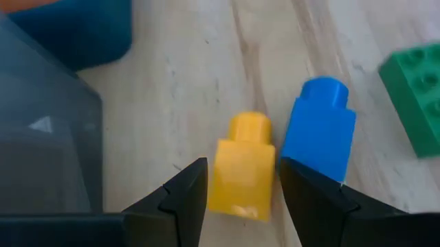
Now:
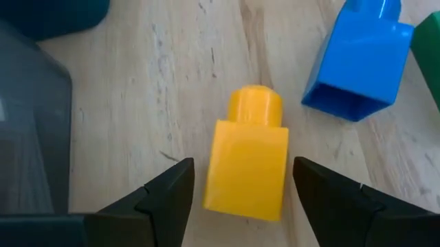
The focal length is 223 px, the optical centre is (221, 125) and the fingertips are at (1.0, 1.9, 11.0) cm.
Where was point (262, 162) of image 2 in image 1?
[253, 173]
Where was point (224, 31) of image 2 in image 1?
[226, 64]
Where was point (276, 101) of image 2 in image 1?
[265, 123]
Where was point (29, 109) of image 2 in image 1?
[68, 124]
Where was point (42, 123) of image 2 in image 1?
[79, 136]
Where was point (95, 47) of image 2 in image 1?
[120, 75]
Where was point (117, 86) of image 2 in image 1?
[137, 107]
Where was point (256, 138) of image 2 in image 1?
[249, 153]
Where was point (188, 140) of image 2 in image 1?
[195, 154]
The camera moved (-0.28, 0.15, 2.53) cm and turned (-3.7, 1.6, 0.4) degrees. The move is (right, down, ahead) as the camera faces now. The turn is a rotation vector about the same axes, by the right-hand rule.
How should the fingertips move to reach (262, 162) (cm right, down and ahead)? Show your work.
Same point in image 1: (253, 173)
Lens distortion: small
With the camera's turn undone = (253, 173) rotated by (3.7, -1.6, -0.4) degrees = (247, 158)
Disparity in x = 247 − 262 = -15 px
Pixels from centre = 247 − 221 = 26 px
Depth = (focal length × move right − pixels from centre × move ahead) ÷ disparity = (223 × (-0.28) − 26 × 2.53) ÷ (-15) = (-62.44 − 65.78) ÷ (-15) = -128.22 ÷ (-15) = 8.5 cm
Right of the camera = (x − centre x) × depth ÷ focal length = (262 − 221) × 8.5 ÷ 223 = 1.6 cm
Down from the camera = (y − centre y) × depth ÷ focal length = (162 − 125) × 8.5 ÷ 223 = 1.4 cm
Offset = (right, down, depth) − fingertips = (1.6, 1.4, 8.5) − (1.0, 1.9, 11.0) = (0.6, -0.5, -2.5) cm
Between the fingers? maybe
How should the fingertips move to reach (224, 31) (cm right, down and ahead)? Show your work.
Same point in image 1: (226, 64)
Lens distortion: small
With the camera's turn undone = (226, 64) rotated by (3.7, -1.6, -0.4) degrees = (219, 48)
Disparity in y = 48 − 31 = 17 px
Pixels from centre = 48 − 125 = -77 px
Depth = (focal length × move down − pixels from centre × move ahead) ÷ disparity = (223 × 0.15 − (-77) × 2.53) ÷ 17 = (33.45 − (-194.81)) ÷ 17 = 228.26 ÷ 17 = 13.4 cm
Right of the camera = (x − centre x) × depth ÷ focal length = (224 − 221) × 13.4 ÷ 223 = 0.2 cm
Down from the camera = (y − centre y) × depth ÷ focal length = (31 − 125) × 13.4 ÷ 223 = -5.6 cm
Offset = (right, down, depth) − fingertips = (0.2, -5.6, 13.4) − (1.0, 1.9, 11.0) = (-0.8, -7.5, 2.4) cm
Between the fingers? no
